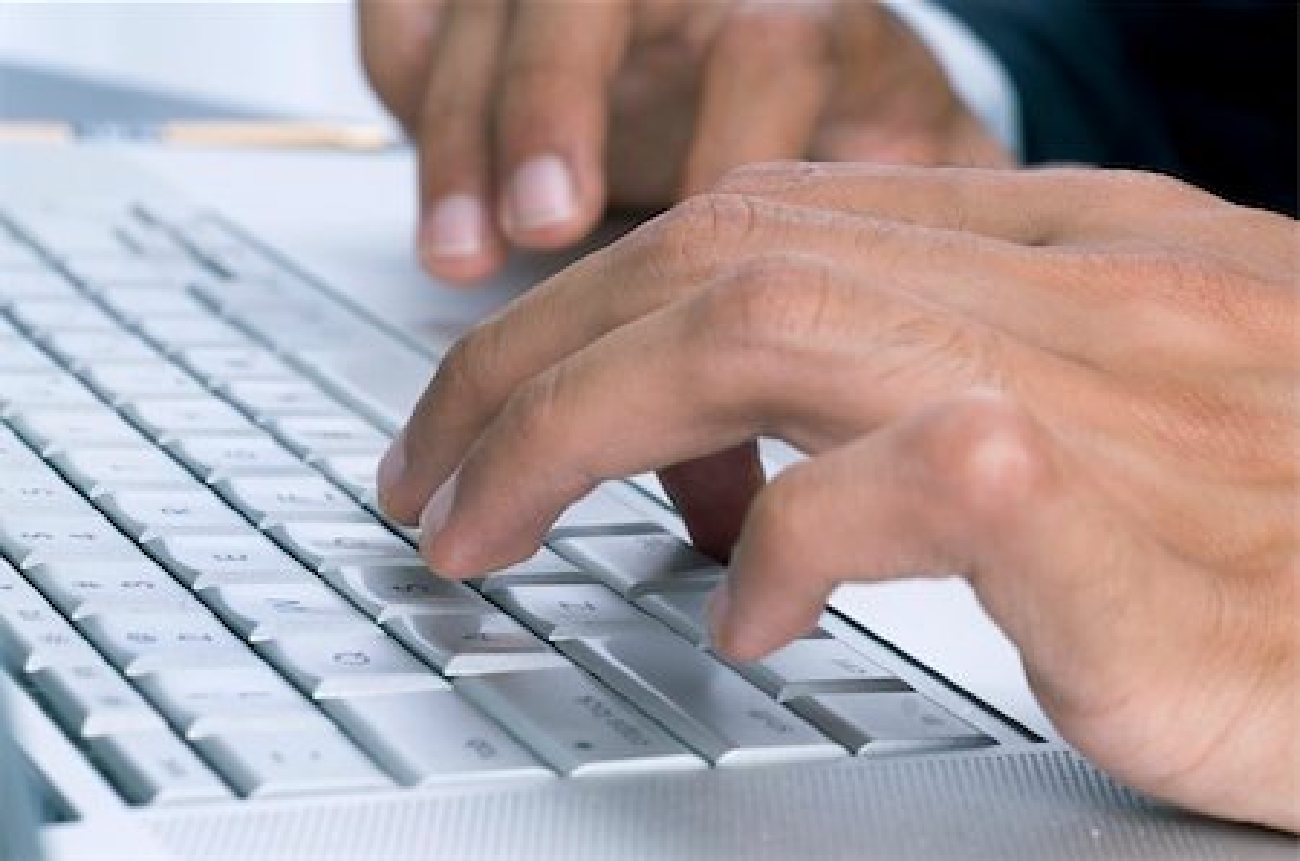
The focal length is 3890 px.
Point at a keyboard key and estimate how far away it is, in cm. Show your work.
Location: (700, 700)
Endpoints: (573, 639), (842, 755)
Apparent span = √((842 - 573)² + (755 - 639)²) = 293 px
Real span ≈ 3.7 cm
Depth = focal length · real span / apparent span = 3890 · 3.7 / 293 = 49.1 cm
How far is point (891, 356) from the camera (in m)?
0.476
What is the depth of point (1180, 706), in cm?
46.4
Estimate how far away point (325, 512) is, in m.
0.558
